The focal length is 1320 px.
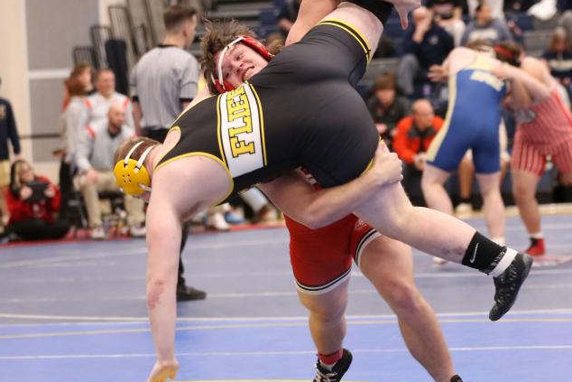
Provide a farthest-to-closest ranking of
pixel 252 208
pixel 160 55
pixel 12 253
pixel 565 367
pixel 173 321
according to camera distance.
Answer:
1. pixel 252 208
2. pixel 12 253
3. pixel 160 55
4. pixel 565 367
5. pixel 173 321

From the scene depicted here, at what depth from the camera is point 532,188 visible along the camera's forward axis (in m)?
9.66

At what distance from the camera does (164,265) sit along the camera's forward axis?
13.2 ft

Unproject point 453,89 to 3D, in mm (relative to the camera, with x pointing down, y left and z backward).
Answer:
(-709, -1174, -9234)

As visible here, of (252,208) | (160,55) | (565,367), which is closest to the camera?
(565,367)

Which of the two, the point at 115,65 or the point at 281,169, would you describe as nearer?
the point at 281,169

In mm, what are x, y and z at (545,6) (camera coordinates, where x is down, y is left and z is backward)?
(-2384, -3361, -16989)

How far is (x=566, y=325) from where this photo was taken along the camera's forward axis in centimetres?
660

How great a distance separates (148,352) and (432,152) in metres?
3.53

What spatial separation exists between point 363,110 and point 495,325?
9.27 ft

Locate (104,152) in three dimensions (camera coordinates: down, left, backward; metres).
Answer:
(-0.40, 1.85, -13.51)

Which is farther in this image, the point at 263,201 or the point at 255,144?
the point at 263,201

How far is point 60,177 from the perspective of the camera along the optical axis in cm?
1439

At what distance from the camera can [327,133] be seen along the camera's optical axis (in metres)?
4.12

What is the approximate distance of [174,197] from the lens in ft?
13.4

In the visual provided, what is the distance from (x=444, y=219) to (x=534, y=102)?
528 cm

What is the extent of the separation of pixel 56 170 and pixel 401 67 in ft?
18.5

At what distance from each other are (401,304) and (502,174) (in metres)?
10.3

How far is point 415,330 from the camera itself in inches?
178

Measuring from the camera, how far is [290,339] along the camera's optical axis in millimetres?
6673

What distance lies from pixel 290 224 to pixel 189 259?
20.9ft

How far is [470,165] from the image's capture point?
14.7 m

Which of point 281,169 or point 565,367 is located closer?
point 281,169
